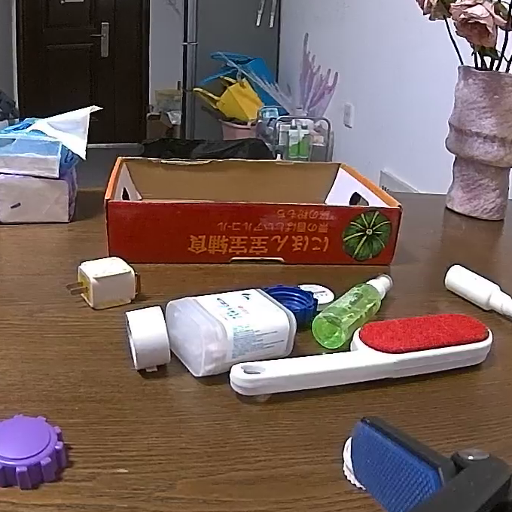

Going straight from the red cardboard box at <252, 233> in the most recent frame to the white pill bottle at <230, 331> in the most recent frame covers 8.7 inches.
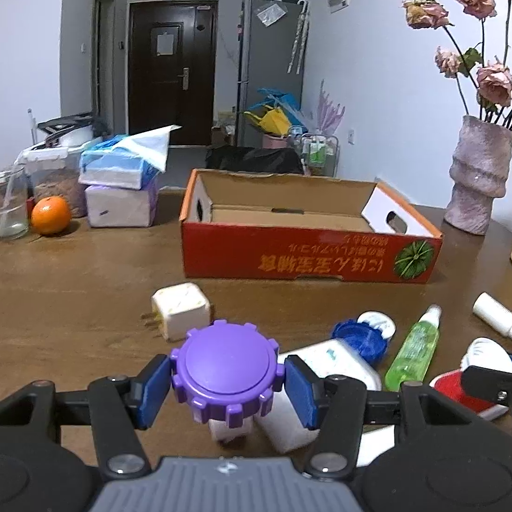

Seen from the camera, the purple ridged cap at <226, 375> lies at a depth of 5.5 inches.
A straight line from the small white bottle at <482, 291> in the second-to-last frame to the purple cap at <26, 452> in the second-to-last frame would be 18.0 inches long.
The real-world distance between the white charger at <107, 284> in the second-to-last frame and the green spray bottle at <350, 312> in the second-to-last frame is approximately 8.5 inches.
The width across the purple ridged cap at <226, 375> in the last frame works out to 1.8 inches.
